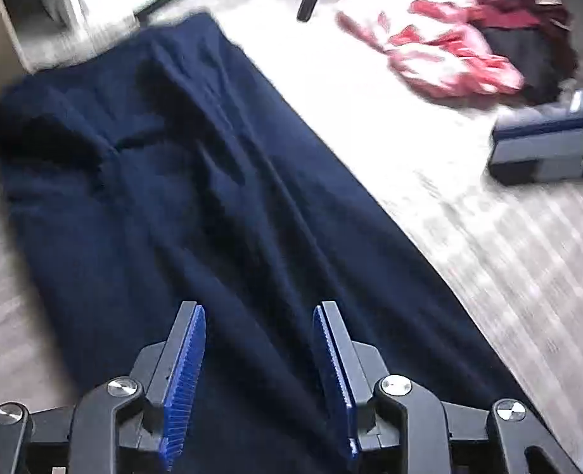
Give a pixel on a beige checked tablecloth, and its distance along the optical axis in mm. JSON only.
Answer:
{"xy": [519, 261], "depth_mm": 279}

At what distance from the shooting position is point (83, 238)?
0.233 metres

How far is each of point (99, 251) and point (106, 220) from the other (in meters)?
0.023

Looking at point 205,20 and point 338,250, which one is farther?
point 205,20

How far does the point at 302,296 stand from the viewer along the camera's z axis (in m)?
0.244

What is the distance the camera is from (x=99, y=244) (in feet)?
0.767

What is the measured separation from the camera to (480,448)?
6.8 cm

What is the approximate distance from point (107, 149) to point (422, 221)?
0.245 meters

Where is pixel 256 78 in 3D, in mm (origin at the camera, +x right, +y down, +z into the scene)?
(-29, -136, 317)

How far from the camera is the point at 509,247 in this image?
28.4 centimetres

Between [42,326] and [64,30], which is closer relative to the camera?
[42,326]

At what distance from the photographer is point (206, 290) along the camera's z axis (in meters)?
0.234

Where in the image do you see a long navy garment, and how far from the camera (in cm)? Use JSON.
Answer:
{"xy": [171, 173], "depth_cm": 26.7}

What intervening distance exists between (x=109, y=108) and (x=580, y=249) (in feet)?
1.437

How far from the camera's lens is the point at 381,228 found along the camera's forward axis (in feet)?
0.894

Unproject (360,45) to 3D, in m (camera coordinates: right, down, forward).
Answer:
(0.077, -0.203, 0.379)

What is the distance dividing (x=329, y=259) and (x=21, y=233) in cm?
21.7

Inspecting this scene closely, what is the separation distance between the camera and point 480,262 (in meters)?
0.276
